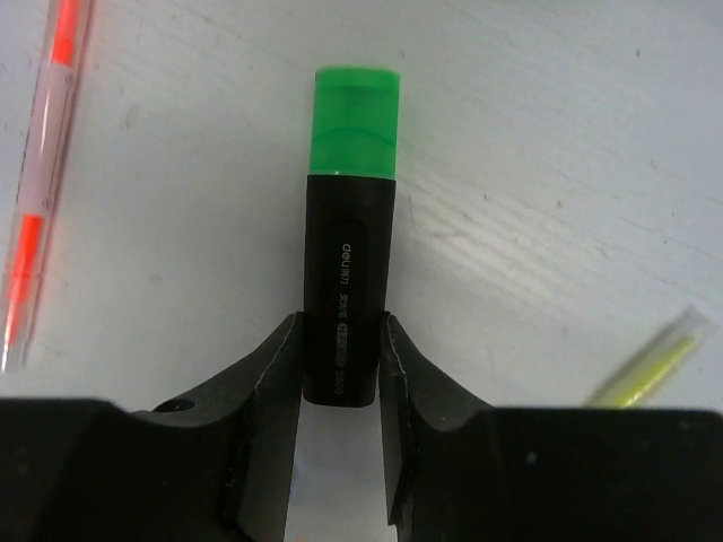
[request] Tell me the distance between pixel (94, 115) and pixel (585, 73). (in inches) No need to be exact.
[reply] approx 6 inches
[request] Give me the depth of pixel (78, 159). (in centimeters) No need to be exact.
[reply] About 15 centimeters from the camera.
